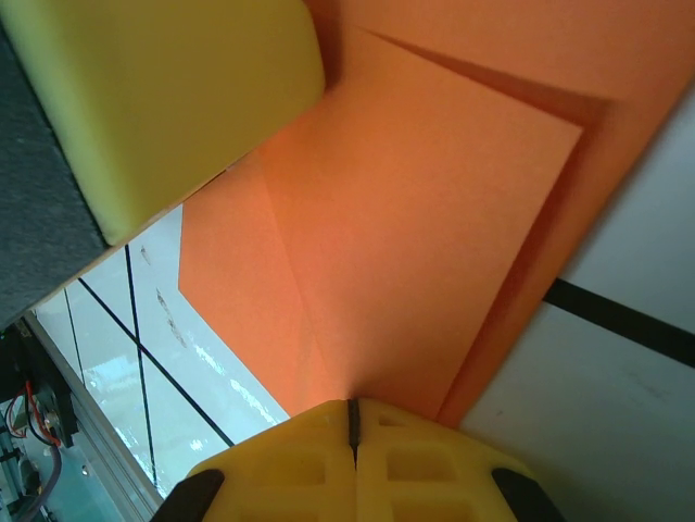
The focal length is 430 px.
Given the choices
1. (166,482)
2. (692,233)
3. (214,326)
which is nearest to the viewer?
(692,233)

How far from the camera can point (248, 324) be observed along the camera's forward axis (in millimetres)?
116

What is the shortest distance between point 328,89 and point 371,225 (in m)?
0.025

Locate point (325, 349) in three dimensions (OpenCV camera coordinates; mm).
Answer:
(-5, 19, 96)

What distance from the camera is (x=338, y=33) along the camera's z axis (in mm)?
70

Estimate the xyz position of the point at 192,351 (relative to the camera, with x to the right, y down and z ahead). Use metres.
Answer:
(-0.053, 0.030, 0.147)

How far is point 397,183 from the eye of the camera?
0.071 metres

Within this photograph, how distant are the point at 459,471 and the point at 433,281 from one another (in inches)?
1.14

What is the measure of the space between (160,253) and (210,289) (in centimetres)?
3.1

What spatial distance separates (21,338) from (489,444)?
0.423 m

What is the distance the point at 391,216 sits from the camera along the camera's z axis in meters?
0.073

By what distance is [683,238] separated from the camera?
0.047 m

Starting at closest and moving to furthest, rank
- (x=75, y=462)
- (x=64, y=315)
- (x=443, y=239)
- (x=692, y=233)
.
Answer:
1. (x=692, y=233)
2. (x=443, y=239)
3. (x=64, y=315)
4. (x=75, y=462)

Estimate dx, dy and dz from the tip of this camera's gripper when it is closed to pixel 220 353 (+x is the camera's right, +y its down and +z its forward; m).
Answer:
(-0.041, -0.007, 0.040)

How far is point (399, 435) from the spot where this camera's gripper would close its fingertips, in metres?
0.022

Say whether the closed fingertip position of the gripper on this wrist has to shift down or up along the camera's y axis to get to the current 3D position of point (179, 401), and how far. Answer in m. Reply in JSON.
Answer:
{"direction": "down", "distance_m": 0.020}

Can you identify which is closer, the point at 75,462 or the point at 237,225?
the point at 237,225

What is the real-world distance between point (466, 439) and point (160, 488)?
21.3 centimetres

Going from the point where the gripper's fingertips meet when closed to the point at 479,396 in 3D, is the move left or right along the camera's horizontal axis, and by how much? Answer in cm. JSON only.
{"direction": "right", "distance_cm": 2.0}

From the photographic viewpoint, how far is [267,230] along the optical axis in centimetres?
9.8

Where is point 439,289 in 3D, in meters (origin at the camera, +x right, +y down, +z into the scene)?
(0.015, 0.004, 0.071)

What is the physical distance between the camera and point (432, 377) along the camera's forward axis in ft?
0.253

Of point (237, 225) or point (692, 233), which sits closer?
point (692, 233)

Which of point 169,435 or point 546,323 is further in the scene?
point 169,435

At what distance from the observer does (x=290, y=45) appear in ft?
0.202

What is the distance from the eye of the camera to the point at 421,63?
6.2 cm

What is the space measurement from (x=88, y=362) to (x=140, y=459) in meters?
0.069
